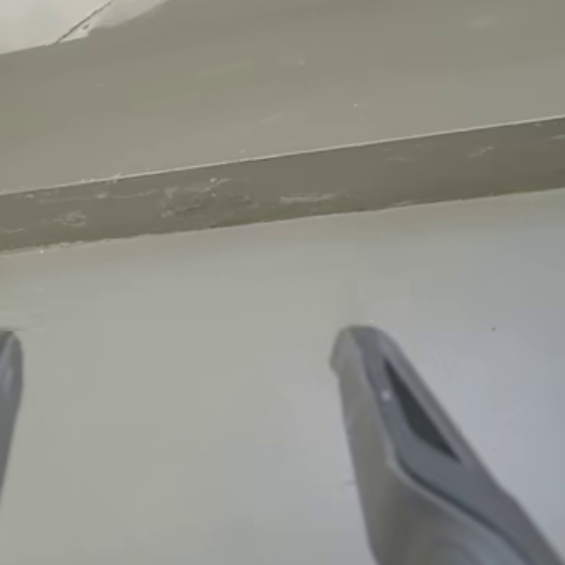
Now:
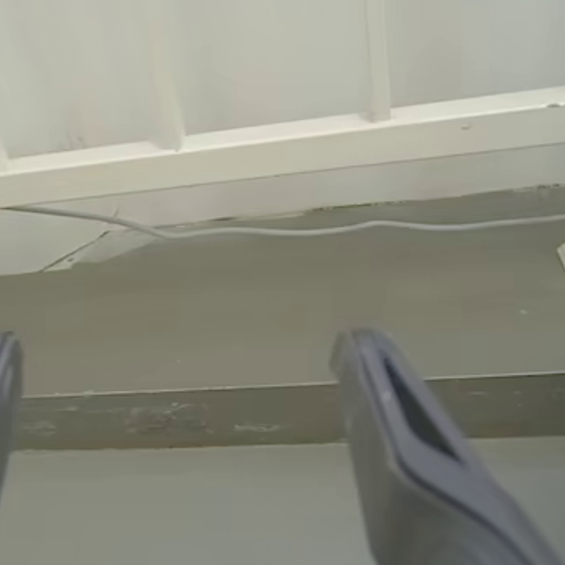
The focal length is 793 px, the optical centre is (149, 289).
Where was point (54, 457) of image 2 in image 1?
[89, 247]
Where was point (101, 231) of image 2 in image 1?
out of view
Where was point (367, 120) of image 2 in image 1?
out of view
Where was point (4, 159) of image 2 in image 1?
out of view
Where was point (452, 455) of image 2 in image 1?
on the gripper
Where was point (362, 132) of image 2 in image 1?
out of view
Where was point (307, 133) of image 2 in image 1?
out of view
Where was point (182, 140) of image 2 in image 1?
out of view
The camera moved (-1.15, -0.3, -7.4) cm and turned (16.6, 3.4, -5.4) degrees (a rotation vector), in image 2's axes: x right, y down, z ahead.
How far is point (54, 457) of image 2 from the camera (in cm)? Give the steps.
Same point in image 1: (89, 247)
Lens distortion: small
With the camera's turn undone = (89, 247) rotated by (-16.6, -3.4, 5.4) degrees = (32, 473)
Shift in x = 32 − 54 = -22 px
Pixels from centre = 32 − 149 = -117 px
Depth = (focal length × move right − pixels from centre × move ahead) ÷ shift = (793 × (-1.15) − (-117) × (-7.4)) ÷ (-22) = (-911.95 − 865.8) ÷ (-22) = -1777.75 ÷ (-22) = 80.8 cm
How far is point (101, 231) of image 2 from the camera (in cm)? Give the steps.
Same point in image 1: out of view, so can't triangulate
Depth by eye ≈ 105.1 cm
